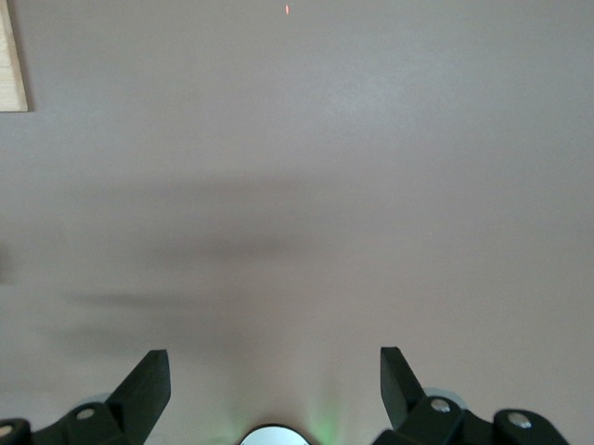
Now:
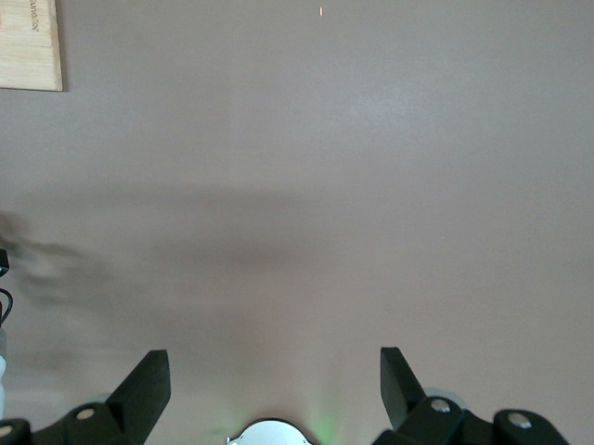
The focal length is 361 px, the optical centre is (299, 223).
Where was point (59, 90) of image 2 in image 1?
[25, 110]
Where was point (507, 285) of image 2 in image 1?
[498, 276]
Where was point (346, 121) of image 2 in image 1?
[322, 122]
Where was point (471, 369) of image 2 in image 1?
[467, 363]
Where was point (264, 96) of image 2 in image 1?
[235, 102]
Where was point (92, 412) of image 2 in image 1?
on the gripper
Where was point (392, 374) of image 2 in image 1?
on the gripper
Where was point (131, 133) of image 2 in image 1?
[103, 150]
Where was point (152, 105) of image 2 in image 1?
[122, 119]
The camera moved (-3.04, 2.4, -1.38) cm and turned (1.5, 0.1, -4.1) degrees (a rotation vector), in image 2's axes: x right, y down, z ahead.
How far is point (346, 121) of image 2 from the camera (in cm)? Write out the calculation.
In image 1: (322, 122)
Lens distortion: small
Without the rotation = (322, 122) rotated by (-1.5, -0.1, 4.1) degrees = (328, 134)
Parallax in x = 328 - 346 = -18 px
Pixels from centre = 328 - 299 = 29 px
Depth = (focal length * move right - pixels from centre * move ahead) / parallax = (361 * (-3.04) - 29 * (-1.38)) / (-18) = (-1097.44 - (-40.02)) / (-18) = -1057.42 / (-18) = 58.7 cm
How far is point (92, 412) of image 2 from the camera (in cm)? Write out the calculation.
In image 1: it moves with the camera, so can't triangulate
Depth: about 10.5 cm
